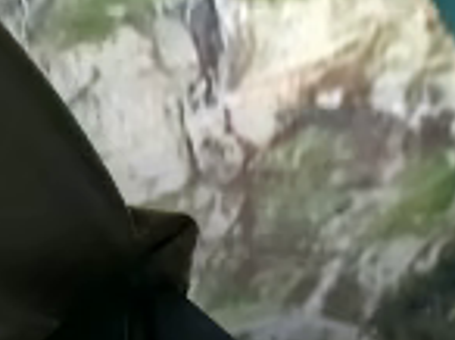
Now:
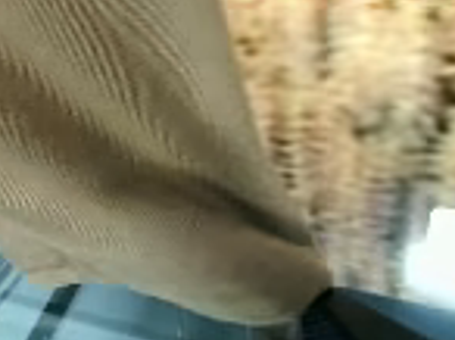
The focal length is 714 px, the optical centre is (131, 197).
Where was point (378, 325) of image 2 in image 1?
moved
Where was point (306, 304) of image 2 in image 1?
on the gripper
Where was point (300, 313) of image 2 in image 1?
on the gripper
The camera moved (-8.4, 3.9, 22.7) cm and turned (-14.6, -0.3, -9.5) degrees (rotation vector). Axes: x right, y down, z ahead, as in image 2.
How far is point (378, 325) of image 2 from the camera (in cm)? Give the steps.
Same point in image 1: it moved, so can't triangulate
Depth by eye ≈ 16.8 cm
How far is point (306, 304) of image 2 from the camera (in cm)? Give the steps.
Same point in image 1: it moves with the camera, so can't triangulate
Depth by eye ≈ 18.4 cm
